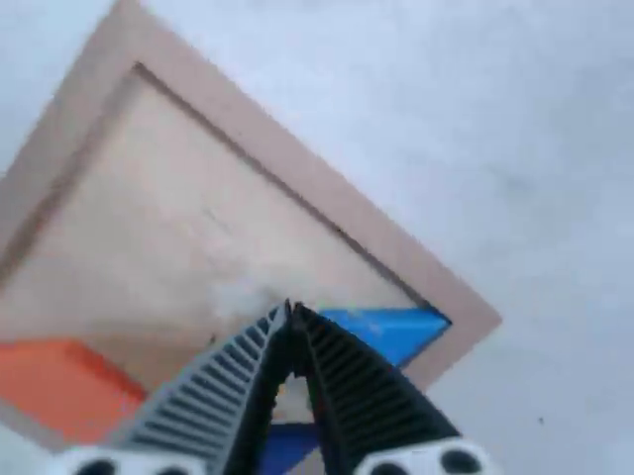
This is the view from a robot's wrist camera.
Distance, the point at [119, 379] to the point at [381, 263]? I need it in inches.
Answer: 3.4 inches.
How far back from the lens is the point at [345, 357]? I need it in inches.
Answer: 4.0 inches.
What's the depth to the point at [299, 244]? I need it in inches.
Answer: 4.9 inches.
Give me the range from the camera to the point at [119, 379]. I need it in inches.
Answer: 5.4 inches.
